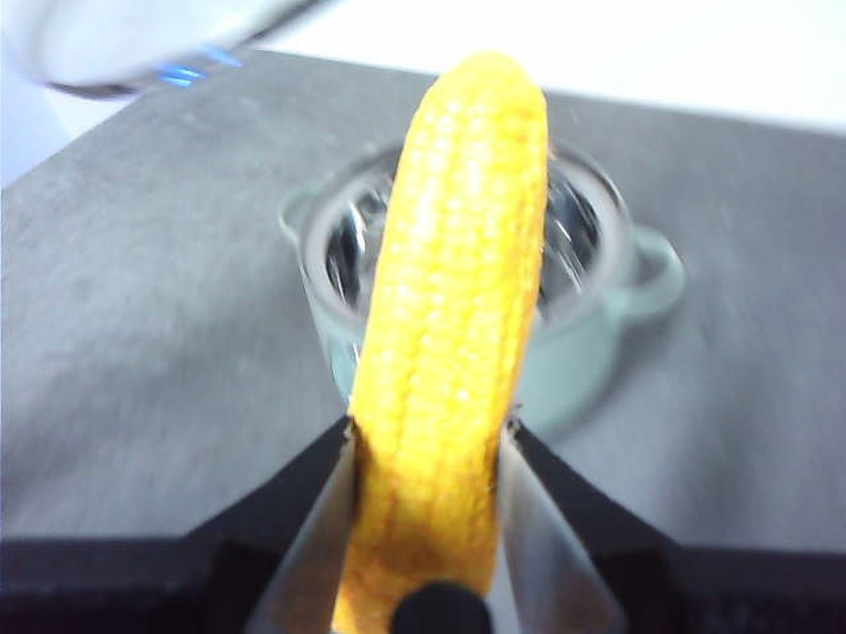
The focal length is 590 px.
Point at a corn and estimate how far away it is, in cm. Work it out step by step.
Pixel: (459, 256)
Edge pixels: (366, 335), (521, 359)
Span in the image = sqrt((521 - 366)**2 + (359 - 335)**2) = 157 px
True span ~ 3.2 cm
Depth = focal length * true span / span in the image = 590 * 3.2 / 157 = 12.0 cm
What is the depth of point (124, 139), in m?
0.835
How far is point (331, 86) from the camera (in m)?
0.879
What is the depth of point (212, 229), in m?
0.678
